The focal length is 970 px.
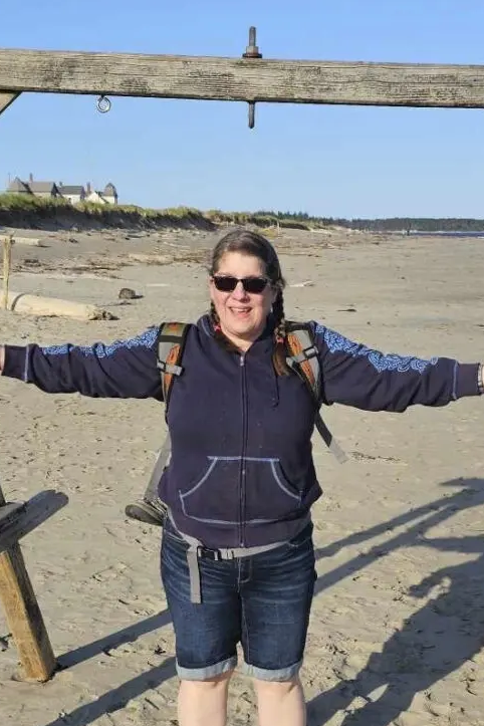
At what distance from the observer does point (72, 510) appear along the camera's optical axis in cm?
704

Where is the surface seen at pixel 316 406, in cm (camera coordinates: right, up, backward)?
(24, -14, -309)

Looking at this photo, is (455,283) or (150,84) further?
(455,283)

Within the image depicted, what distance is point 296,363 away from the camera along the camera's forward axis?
119 inches

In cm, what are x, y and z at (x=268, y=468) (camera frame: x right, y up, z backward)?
(8, -33, -298)

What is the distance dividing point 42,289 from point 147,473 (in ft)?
43.0

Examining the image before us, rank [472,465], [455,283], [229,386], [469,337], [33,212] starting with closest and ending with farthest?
[229,386] < [472,465] < [469,337] < [455,283] < [33,212]

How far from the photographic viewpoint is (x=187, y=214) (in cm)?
7167

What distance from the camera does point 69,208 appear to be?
5135 cm

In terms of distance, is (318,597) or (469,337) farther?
(469,337)

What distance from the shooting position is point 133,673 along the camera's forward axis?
4575 millimetres

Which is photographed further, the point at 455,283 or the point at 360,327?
the point at 455,283

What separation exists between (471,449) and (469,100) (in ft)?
20.2

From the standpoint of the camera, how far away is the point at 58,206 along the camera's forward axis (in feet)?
164

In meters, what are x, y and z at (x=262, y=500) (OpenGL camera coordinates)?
(0.06, -0.43, -2.99)

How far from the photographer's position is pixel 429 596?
563cm

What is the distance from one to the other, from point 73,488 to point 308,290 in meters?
16.6

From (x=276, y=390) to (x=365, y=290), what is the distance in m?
21.5

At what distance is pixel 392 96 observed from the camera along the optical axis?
3.11 meters

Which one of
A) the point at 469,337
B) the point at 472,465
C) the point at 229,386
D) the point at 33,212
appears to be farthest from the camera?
the point at 33,212

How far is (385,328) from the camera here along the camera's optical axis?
1622 cm

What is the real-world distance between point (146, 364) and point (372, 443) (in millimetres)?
6409

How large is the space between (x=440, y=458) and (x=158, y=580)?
3.73 m
